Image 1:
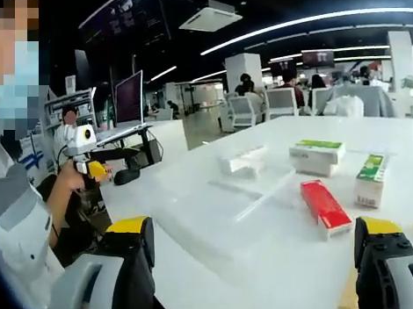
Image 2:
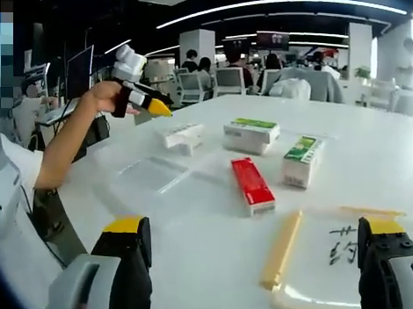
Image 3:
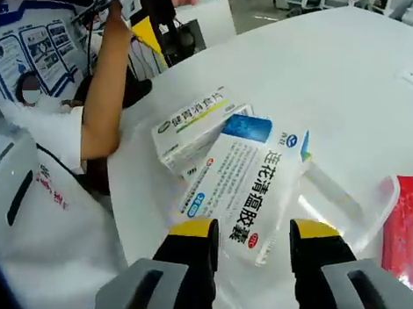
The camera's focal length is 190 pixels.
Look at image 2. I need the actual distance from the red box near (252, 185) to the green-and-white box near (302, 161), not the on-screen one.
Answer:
0.091 m
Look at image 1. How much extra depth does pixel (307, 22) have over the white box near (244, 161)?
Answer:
2.954 m
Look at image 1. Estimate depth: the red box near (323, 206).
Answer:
0.234 m
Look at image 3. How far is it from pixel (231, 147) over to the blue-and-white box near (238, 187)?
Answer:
0.039 m
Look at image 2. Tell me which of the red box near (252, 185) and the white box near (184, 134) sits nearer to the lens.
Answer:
the red box
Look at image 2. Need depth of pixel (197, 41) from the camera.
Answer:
4.613 m
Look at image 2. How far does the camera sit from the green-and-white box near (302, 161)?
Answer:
0.274 m
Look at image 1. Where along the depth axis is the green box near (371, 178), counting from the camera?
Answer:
0.203 m
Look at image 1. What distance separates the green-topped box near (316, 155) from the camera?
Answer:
0.357 m
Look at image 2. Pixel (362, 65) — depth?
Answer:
3.671 m
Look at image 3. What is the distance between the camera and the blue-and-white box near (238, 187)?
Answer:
0.142 m
